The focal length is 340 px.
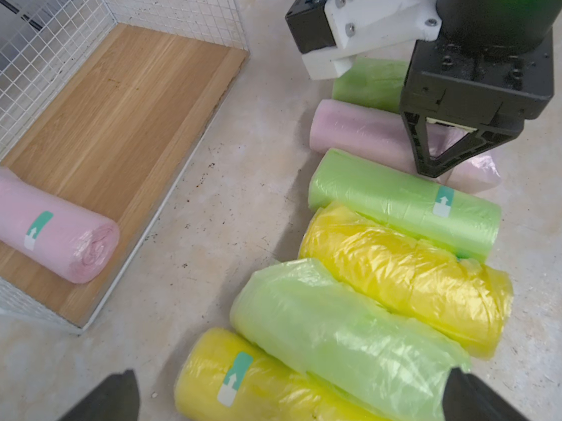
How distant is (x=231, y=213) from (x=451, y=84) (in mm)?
191

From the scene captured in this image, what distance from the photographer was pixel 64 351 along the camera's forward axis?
0.265 meters

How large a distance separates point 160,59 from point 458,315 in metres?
0.361

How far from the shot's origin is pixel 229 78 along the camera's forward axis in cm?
34.2

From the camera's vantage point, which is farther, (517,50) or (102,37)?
(102,37)

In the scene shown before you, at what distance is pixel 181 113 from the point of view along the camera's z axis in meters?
0.333

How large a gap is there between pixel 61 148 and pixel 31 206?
106mm

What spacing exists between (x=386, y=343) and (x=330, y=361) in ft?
0.103

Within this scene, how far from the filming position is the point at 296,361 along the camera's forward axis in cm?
19.2

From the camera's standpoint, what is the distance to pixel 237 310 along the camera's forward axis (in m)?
0.214

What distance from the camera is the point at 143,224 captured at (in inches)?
11.48

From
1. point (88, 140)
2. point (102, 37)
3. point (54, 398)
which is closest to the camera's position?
point (54, 398)

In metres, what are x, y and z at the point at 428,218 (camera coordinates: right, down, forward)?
(0.097, 0.005, 0.222)

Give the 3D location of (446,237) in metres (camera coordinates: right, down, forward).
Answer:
(0.107, 0.016, 0.218)

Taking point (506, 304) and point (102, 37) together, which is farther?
point (102, 37)

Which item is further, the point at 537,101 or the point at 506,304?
the point at 506,304

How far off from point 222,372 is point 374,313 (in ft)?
0.307

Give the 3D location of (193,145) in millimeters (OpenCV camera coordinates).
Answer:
(-84, -59, 324)

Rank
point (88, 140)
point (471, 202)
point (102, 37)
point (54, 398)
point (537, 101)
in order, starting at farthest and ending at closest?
point (102, 37)
point (88, 140)
point (54, 398)
point (471, 202)
point (537, 101)

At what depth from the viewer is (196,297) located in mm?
268

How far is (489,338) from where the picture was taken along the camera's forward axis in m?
0.195

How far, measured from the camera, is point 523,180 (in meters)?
0.271

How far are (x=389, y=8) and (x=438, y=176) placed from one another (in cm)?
11.2
